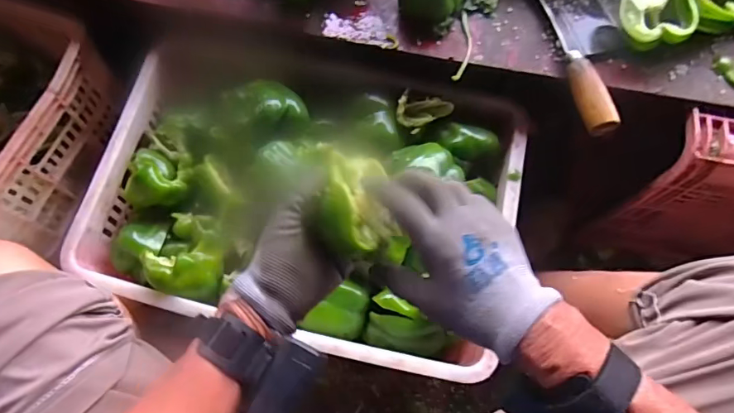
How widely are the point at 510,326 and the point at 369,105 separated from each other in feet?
1.230

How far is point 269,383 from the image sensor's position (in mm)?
329

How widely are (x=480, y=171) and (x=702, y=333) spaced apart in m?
0.289

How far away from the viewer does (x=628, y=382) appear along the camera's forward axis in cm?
30.0

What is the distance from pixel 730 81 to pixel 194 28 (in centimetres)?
73.7

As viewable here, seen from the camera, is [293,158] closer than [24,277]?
No

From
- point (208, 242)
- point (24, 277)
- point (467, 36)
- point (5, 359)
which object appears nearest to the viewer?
point (5, 359)

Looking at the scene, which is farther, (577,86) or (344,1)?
(344,1)

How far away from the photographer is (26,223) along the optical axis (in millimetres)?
658

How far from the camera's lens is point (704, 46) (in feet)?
1.916

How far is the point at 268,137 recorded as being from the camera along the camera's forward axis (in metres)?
0.577

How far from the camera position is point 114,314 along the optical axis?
1.370 ft

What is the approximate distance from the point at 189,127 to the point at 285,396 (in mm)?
424

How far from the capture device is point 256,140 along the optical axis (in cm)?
57.6

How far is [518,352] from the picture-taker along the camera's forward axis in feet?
1.025

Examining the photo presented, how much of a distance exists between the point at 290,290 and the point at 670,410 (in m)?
0.260

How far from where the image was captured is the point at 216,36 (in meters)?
0.773

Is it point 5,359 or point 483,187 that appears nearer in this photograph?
point 5,359

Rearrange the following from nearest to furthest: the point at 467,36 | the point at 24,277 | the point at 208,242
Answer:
the point at 24,277 → the point at 208,242 → the point at 467,36

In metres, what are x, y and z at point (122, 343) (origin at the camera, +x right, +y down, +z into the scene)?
(-0.223, 0.124, 0.401)

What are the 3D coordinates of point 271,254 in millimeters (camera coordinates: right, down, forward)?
(-75, 38, 357)

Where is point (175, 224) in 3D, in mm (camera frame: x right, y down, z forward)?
(-245, 23, 569)

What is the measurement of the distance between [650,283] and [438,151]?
263mm
